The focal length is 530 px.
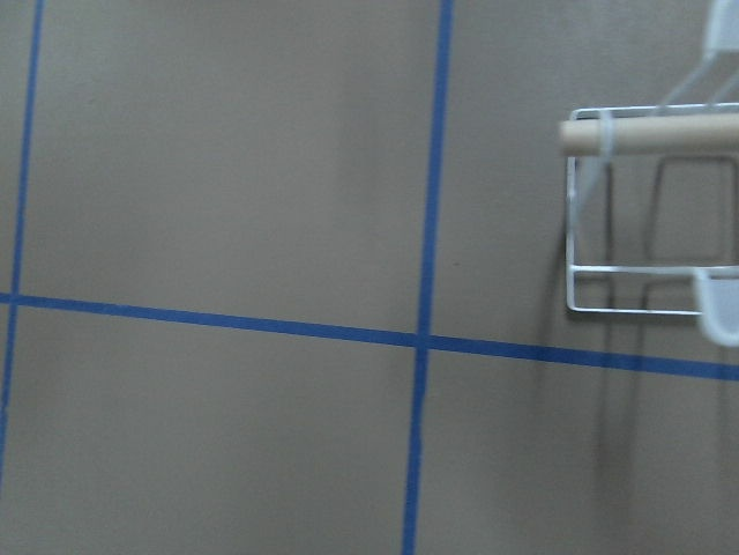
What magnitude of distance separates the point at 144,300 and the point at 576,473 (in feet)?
1.19

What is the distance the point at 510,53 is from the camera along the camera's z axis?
376 mm

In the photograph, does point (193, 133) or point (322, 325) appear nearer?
point (322, 325)

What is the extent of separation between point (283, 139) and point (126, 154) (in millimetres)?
154

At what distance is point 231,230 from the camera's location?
436mm

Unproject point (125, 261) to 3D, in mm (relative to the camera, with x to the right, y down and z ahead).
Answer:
(-214, -12, 466)

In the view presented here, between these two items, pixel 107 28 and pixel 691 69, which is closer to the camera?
pixel 691 69

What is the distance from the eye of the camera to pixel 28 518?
483 millimetres

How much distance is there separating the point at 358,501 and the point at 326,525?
3.2 centimetres

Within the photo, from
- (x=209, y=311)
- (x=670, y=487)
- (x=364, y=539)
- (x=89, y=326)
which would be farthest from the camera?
(x=89, y=326)

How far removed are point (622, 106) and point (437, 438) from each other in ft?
0.84

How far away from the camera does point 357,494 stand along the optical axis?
0.39 metres

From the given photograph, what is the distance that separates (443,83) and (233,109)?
0.17m

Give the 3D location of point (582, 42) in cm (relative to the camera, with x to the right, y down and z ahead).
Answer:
(14.4, -15.8, 36.2)

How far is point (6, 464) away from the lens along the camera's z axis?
494mm

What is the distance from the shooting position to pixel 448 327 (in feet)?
1.24

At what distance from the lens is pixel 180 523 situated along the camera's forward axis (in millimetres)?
435

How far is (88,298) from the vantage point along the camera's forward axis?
0.48 m

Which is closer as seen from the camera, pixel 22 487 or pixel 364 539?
pixel 364 539

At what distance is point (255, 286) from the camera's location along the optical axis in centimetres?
42.7

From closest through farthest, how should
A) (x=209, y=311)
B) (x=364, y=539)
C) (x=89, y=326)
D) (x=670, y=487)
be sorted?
1. (x=670, y=487)
2. (x=364, y=539)
3. (x=209, y=311)
4. (x=89, y=326)

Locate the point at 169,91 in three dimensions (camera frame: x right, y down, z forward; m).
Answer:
(-0.175, -0.159, 0.463)

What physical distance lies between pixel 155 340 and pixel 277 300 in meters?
0.12
